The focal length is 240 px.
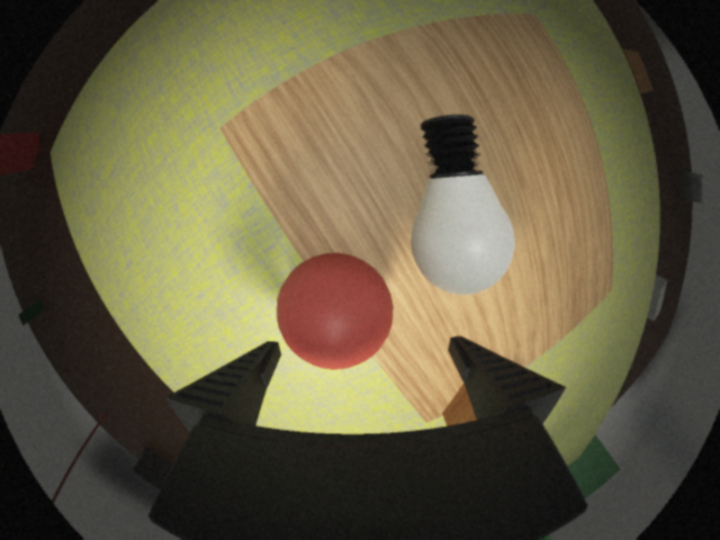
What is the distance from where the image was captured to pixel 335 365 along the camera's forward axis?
3.62 inches

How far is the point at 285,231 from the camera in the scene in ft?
0.41

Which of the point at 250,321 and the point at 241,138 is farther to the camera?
the point at 250,321

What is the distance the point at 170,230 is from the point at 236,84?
9.7 cm

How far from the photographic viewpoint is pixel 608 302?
16.5 centimetres

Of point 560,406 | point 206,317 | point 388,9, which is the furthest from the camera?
point 560,406

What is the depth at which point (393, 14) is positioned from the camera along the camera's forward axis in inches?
3.23

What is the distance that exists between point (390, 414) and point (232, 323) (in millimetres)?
149

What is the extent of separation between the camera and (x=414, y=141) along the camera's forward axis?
112mm

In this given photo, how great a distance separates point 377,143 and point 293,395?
18.5 centimetres

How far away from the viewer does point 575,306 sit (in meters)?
0.16

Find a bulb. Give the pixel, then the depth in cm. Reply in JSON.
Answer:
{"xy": [459, 214], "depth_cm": 8.4}

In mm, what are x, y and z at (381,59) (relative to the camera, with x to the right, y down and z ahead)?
(12, -115, 94)

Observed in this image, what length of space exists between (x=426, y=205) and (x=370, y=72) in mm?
81

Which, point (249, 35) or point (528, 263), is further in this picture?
point (528, 263)

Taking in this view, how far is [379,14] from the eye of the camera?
0.08 m

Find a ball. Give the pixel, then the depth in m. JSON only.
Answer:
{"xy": [334, 311], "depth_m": 0.084}

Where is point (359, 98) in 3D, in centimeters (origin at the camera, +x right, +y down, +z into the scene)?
(0.0, -8.9, 10.3)

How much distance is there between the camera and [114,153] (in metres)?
0.09
